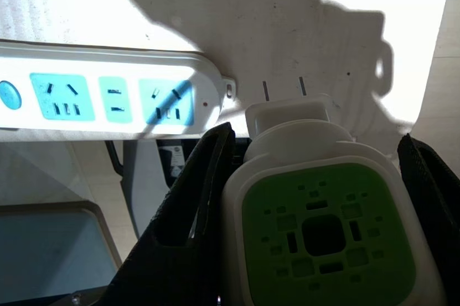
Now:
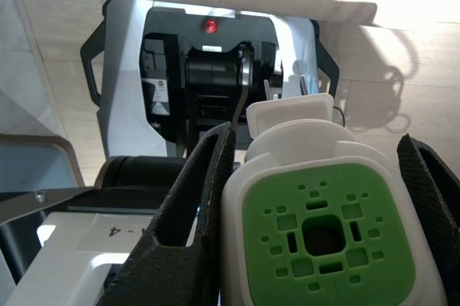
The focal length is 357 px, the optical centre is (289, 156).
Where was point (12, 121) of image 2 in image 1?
[44, 190]
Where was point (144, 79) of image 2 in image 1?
[161, 147]
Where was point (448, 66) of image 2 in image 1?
[452, 96]
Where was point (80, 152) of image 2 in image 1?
[108, 213]
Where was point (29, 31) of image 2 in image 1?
hidden
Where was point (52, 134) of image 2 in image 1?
[82, 199]
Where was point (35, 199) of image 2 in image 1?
[72, 303]
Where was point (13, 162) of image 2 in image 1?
[47, 230]
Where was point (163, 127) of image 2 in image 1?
hidden
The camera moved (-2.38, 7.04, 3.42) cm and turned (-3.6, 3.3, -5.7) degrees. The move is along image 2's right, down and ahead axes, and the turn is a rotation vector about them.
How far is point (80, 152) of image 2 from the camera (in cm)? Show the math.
Match in image 1: (108, 213)
Lens distortion: small
Without the rotation = (108, 213) rotated by (3.6, -3.3, 5.7) degrees = (79, 172)
Shift in y = 172 - 152 = 20 px
Pixels from centre = 172 - 156 = 16 px
Depth = (focal length × move down - pixels from centre × move ahead) / shift = (357 × 7.04 - 16 × 3.42) / 20 = (2513.28 - 54.72) / 20 = 2458.56 / 20 = 122.9 cm
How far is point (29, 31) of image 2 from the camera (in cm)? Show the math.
Match in image 1: hidden, so can't triangulate
Depth ≈ 97.3 cm
